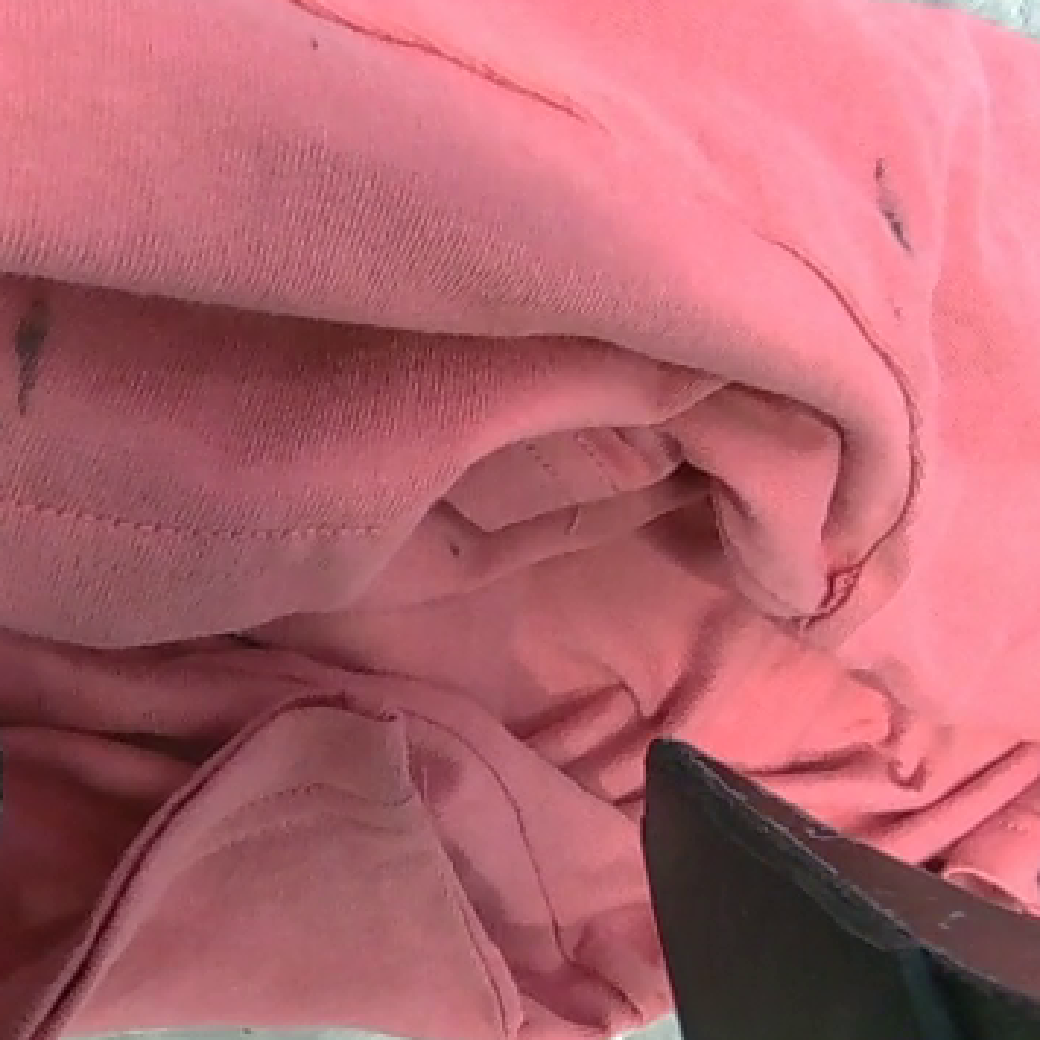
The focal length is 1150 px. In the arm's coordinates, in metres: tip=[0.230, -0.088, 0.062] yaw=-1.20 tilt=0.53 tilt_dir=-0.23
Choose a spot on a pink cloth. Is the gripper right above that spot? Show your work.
Pink cloth: pixel (407, 366)
Spot straight below the gripper: (284, 700)
Gap right in the picture ~ 0.011 m
Gap up in the picture ~ 0.051 m
Picture right, in the arm's axes = (cos(yaw), sin(yaw)) = (cos(-1.20), sin(-1.20)) = (0.362, -0.932)
Picture up, in the arm's axes = (-sin(yaw), cos(yaw)) = (0.932, 0.362)
Move = gap right * picture right + gap up * picture up = 0.011 * (0.362, -0.932) + 0.051 * (0.932, 0.362) = (0.052, 0.008) m
Goal = tip + move = (0.230, -0.088) + (0.052, 0.008) = (0.282, -0.080) m
Length of the move = sqrt(0.052**2 + 0.008**2) = 0.053 m
Lined up (within 0.02 m)? 0.053 >= 0.02, so no
